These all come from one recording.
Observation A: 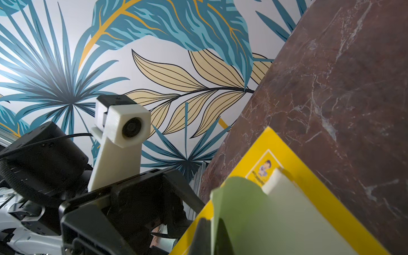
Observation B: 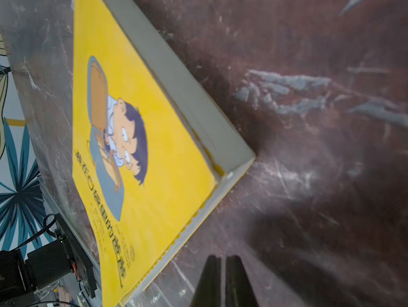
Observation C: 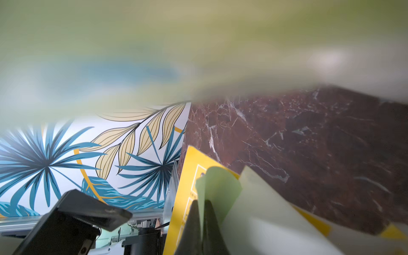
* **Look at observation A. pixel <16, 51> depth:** 0.557 m
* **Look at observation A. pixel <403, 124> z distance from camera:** 0.124 m
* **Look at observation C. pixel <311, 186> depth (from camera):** 0.134 m
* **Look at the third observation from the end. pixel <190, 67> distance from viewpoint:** 0.524 m
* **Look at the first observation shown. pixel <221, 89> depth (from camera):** 0.543 m
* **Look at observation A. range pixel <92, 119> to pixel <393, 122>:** 0.699 m
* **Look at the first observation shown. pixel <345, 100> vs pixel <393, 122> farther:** pixel <345, 100>
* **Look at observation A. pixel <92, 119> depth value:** 0.626 m
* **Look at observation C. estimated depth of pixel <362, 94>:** 0.108 m
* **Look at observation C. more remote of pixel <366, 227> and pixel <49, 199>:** pixel <49, 199>
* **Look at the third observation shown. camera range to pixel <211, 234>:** 0.066 m
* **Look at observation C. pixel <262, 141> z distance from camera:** 0.194 m
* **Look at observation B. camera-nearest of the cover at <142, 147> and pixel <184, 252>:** the cover at <142, 147>
